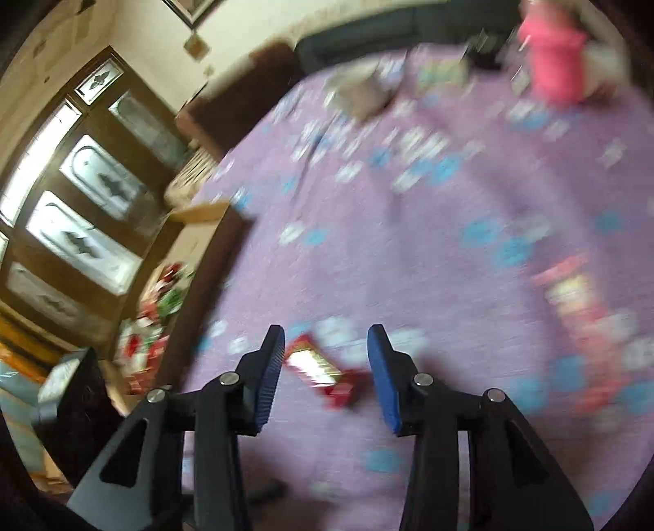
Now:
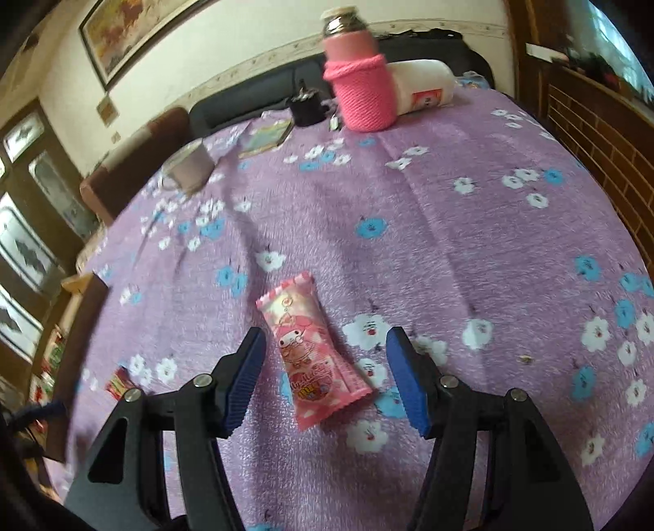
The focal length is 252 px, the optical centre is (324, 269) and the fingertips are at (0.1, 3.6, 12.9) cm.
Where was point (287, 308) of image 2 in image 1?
[589, 292]
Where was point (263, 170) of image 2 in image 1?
[464, 113]
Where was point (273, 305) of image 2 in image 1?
[564, 286]
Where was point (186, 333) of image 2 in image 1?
[433, 299]
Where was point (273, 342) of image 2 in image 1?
[563, 326]
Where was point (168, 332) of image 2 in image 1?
[396, 293]
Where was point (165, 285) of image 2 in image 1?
[373, 227]
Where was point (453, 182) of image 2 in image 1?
out of view
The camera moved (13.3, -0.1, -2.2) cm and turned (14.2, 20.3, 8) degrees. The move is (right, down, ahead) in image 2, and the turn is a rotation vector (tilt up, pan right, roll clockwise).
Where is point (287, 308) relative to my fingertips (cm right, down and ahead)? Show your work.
In image 1: (589, 292)
Lens distortion: too large to triangulate
Estimated depth ≈ 14.5 cm
Right of the camera = (x - centre x) * depth / focal length = (287 - 324) * 14.5 / 252 = -2.1 cm
Down from the camera = (y - centre y) * depth / focal length = (308 - 269) * 14.5 / 252 = 2.2 cm
Offset = (right, down, depth) - fingertips = (-2.1, 2.2, 14.5) - (0.1, 3.6, 12.9) = (-2.2, -1.4, 1.6) cm
Between the fingers? no
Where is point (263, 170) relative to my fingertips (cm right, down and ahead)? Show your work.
In image 1: (464, 113)
Lens distortion: too large to triangulate
Estimated depth ≈ 31.2 cm
Right of the camera ≈ -8.2 cm
Down from the camera ≈ -13.2 cm
Offset = (right, down, depth) - fingertips = (-8.2, -13.2, 31.2) - (0.1, 3.6, 12.9) = (-8.3, -16.8, 18.3) cm
Between the fingers? no
